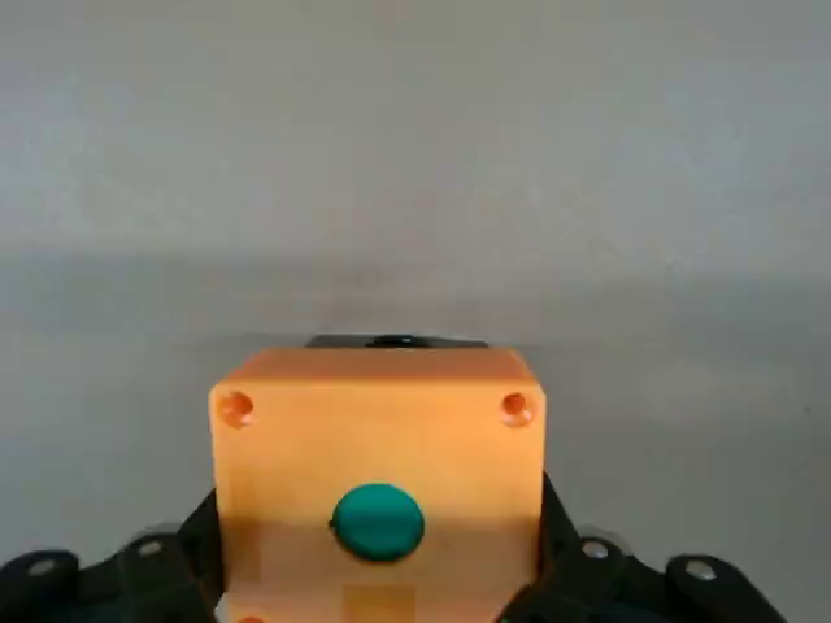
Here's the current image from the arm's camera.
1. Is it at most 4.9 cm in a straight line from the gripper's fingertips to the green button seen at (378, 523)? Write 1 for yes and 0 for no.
1
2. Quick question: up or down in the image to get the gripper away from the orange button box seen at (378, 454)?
Down
